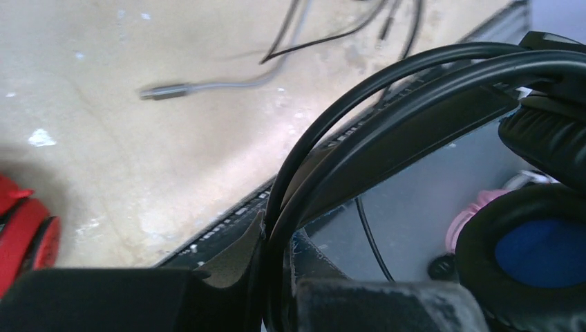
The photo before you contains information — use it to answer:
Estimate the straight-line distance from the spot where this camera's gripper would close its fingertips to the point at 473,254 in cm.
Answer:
12.4

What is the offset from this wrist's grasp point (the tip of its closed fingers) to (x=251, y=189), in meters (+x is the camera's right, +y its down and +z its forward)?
(-0.055, 0.002, 0.252)

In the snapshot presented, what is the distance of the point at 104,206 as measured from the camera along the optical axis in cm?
31.5

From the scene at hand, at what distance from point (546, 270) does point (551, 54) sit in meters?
0.13

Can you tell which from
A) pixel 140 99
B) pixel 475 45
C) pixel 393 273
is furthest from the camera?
pixel 393 273

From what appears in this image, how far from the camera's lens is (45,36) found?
10.13 inches

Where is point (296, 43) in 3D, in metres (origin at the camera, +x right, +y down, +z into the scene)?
(-0.002, -0.159, 0.378)

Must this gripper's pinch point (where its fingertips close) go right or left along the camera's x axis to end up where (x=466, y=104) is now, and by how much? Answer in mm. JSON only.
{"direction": "right", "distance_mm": 60}

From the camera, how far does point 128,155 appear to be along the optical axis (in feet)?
1.03

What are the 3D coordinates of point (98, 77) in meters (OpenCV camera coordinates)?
(-0.192, -0.088, 0.284)

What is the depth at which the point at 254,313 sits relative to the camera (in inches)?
3.84

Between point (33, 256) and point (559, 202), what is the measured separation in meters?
0.37

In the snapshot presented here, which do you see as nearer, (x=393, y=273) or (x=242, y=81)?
(x=242, y=81)

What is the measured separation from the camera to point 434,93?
0.270 ft

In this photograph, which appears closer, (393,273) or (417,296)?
(417,296)

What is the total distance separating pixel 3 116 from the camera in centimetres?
25.7

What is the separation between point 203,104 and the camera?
0.34 m

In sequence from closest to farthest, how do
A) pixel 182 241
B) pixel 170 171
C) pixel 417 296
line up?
pixel 417 296 < pixel 170 171 < pixel 182 241

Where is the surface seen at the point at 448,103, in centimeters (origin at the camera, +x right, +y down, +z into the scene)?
(4.8, -2.1, 9.3)

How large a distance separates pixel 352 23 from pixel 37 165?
40.2 cm

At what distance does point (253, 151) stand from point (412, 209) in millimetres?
359

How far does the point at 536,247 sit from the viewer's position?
0.17m

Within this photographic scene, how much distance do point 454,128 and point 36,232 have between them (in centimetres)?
30.6

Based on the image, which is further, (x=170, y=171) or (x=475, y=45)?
(x=170, y=171)

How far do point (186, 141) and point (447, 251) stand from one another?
631 millimetres

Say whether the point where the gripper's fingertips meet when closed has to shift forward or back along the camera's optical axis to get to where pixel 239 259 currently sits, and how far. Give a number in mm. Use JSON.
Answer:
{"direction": "back", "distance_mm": 58}

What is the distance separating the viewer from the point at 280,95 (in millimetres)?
387
